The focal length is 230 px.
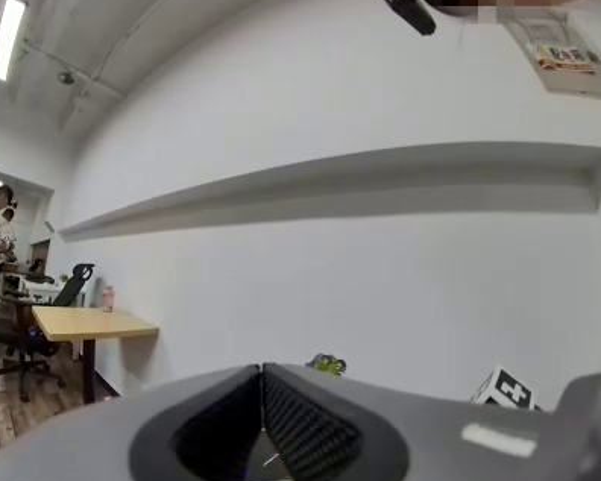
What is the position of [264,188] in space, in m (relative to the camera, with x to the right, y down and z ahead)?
(-0.157, -0.236, 1.019)

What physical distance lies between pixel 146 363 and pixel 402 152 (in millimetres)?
1672

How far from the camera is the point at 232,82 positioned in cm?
108.1

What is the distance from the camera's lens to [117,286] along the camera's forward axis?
137.9cm

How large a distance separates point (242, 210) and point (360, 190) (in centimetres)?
53.2

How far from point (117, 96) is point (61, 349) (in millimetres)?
3059

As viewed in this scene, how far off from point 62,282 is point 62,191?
6.196 feet

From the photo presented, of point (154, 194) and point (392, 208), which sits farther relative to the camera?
point (154, 194)

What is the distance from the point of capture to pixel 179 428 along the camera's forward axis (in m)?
0.051

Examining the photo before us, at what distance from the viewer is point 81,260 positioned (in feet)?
6.056

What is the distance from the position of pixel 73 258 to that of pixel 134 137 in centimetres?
190.1

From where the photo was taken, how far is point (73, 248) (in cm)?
205.8

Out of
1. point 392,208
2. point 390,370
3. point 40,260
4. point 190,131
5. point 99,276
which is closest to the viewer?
point 390,370

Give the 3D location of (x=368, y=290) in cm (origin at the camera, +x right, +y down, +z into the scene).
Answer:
(23.0, 16.6, 76.4)

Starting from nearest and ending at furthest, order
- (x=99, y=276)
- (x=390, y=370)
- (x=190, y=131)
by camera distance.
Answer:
(x=390, y=370) < (x=190, y=131) < (x=99, y=276)

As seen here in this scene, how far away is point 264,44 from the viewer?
3.493ft

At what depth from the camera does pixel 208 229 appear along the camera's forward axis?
110.3cm

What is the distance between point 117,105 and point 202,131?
7.298 ft

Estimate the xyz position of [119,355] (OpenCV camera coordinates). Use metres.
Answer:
(-1.293, 0.851, 1.211)

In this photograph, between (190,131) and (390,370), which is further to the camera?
(190,131)

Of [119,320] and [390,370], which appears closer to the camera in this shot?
[390,370]

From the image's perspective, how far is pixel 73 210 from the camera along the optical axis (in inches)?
75.71

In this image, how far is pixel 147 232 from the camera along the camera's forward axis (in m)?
1.333
